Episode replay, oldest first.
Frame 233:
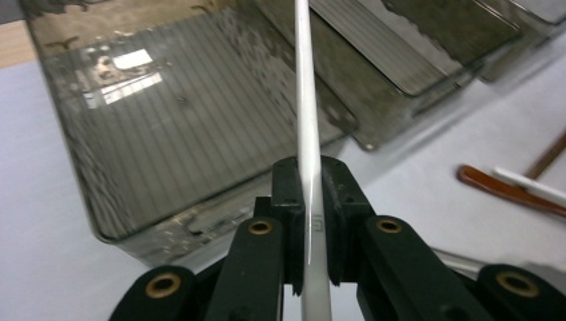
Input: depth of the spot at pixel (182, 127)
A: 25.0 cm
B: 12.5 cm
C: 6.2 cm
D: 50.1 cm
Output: A
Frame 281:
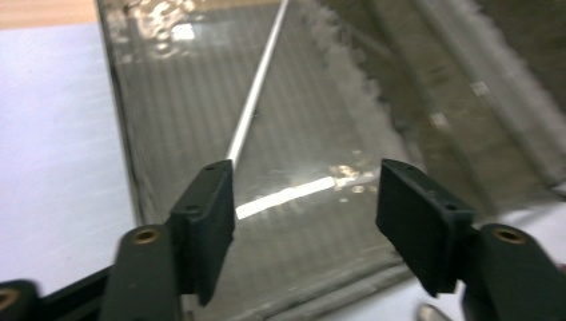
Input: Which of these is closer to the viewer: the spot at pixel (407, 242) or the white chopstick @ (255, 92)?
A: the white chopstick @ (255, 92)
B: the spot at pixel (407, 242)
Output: B
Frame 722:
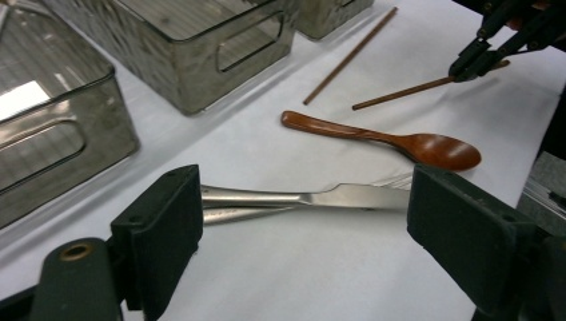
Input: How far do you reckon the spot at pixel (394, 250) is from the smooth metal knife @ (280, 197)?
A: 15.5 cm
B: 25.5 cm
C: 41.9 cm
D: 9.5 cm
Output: D
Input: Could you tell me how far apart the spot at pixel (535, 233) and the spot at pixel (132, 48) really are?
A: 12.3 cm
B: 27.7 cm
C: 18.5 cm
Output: B
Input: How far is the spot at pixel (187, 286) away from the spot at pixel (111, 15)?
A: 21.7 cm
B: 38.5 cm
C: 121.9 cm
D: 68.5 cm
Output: A
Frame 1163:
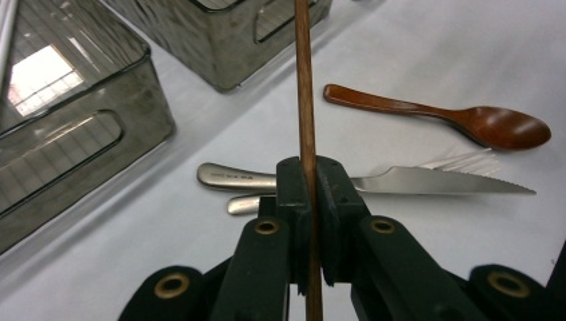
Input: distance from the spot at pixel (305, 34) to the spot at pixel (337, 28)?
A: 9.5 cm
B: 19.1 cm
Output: B
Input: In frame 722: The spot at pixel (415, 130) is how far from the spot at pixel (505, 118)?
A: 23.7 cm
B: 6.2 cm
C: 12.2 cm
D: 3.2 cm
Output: C
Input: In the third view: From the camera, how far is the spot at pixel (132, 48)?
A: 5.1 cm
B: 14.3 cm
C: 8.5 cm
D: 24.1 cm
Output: D
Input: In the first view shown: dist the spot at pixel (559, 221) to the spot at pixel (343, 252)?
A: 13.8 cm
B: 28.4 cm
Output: B
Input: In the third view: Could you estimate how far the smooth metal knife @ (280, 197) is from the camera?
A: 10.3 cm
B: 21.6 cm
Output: B
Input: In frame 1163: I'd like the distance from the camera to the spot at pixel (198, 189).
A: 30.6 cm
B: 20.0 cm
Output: B
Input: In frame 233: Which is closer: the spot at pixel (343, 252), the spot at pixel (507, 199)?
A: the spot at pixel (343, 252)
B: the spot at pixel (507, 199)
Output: A
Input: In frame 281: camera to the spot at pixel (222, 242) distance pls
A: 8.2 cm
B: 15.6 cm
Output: A
